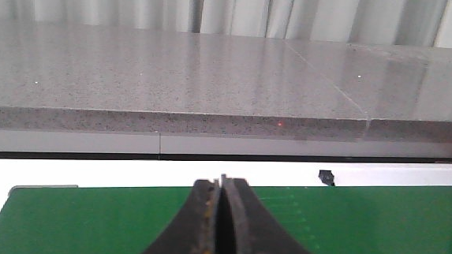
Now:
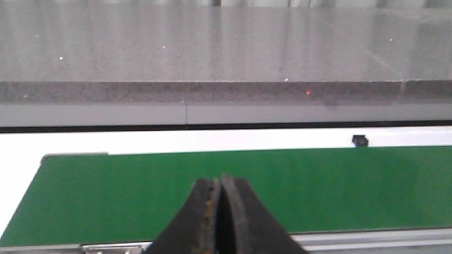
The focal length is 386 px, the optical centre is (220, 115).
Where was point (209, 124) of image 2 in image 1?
[182, 154]
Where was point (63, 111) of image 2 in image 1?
[35, 137]
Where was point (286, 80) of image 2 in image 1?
[259, 114]
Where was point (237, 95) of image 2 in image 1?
[210, 127]
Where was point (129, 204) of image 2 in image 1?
[97, 242]
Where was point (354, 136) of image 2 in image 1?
[320, 171]
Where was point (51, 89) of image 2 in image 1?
[24, 115]
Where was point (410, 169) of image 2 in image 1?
[371, 210]
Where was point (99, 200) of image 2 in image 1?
[66, 237]
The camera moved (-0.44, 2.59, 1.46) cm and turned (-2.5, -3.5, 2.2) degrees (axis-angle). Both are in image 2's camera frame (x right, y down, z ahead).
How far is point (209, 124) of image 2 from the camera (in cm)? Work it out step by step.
Same point in image 1: (182, 154)
Lens distortion: small
With the camera's turn undone = (182, 154) rotated by (2.5, 3.5, -2.2) degrees = (207, 138)
Shift in y = 138 - 124 = 14 px
Pixels from centre = 138 - 115 = 23 px
Depth = (focal length * move down - pixels from centre * move ahead) / shift = (386 * 2.59 - 23 * 1.46) / 14 = (999.74 - 33.58) / 14 = 966.16 / 14 = 69.0 cm
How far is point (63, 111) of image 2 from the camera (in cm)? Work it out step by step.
Same point in image 1: (35, 137)
Lens distortion: small
With the camera's turn undone = (35, 137) rotated by (2.5, 3.5, -2.2) degrees = (64, 126)
Shift in y = 126 - 111 = 15 px
Pixels from centre = 126 - 115 = 11 px
Depth = (focal length * move down - pixels from centre * move ahead) / shift = (386 * 2.59 - 11 * 1.46) / 15 = (999.74 - 16.06) / 15 = 983.68 / 15 = 65.6 cm
